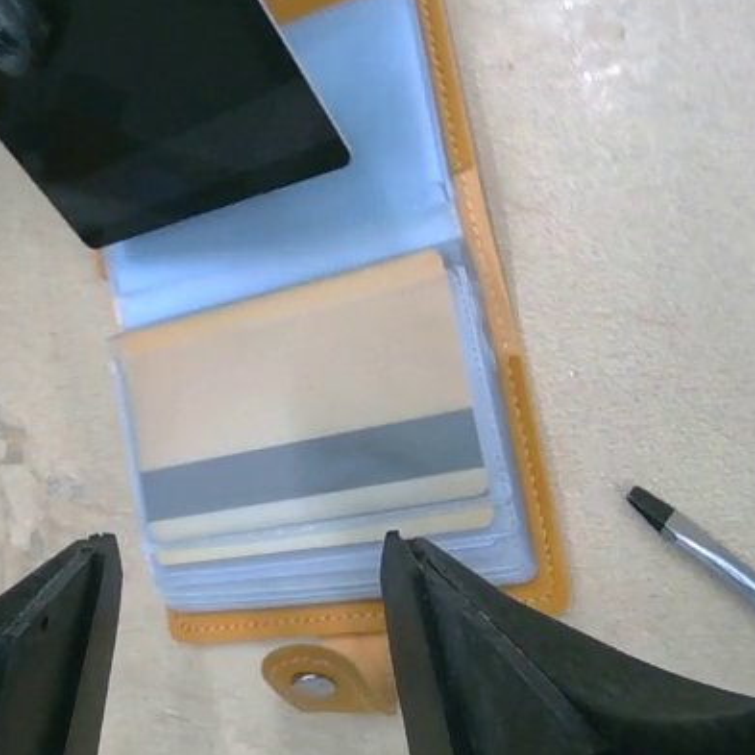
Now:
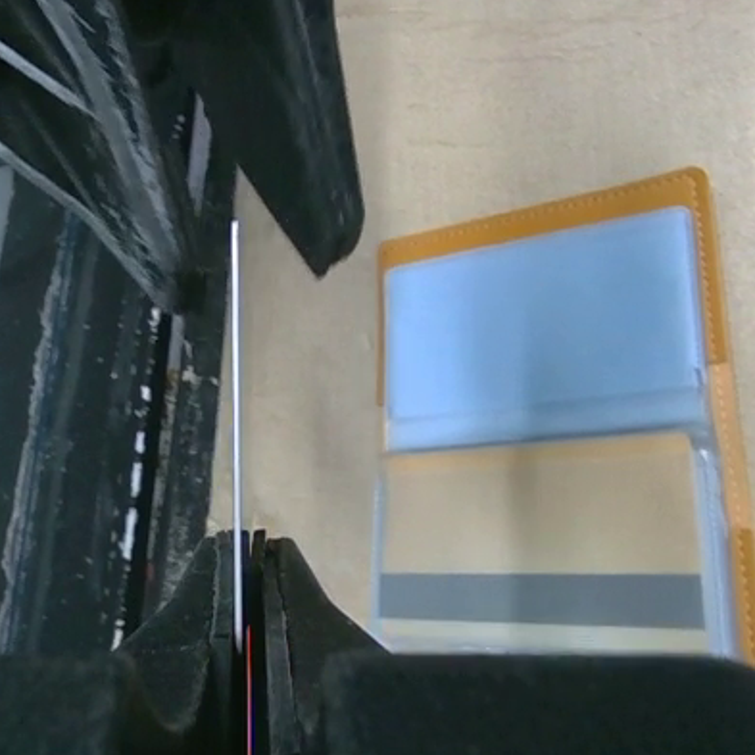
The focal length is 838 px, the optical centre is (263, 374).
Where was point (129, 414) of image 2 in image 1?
out of view
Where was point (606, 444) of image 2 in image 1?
[355, 288]
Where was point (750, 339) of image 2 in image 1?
[494, 134]
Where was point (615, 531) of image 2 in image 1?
[379, 386]
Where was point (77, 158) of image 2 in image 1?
moved
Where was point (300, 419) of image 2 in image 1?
[23, 308]
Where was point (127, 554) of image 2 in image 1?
out of view
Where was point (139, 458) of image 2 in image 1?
out of view
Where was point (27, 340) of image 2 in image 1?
out of view
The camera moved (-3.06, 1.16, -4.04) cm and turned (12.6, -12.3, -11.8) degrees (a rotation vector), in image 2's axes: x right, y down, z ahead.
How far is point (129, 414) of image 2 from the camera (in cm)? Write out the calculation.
Same point in image 1: out of view, so can't triangulate
Depth by eye ≈ 34.3 cm
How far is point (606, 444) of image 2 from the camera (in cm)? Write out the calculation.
Same point in image 1: (355, 288)
Lens distortion: small
Without the rotation = (355, 288) rotated by (-12.6, 12.3, 11.8) degrees = (542, 514)
Parallax in y = 514 − 444 = 70 px
Pixels from centre = 514 − 374 = 140 px
Depth = (focal length × move down − pixels from centre × move ahead) ÷ parallax = (838 × 1.16 − 140 × (-4.04)) ÷ 70 = (972.08 − (-565.6)) ÷ 70 = 1537.68 ÷ 70 = 22.0 cm
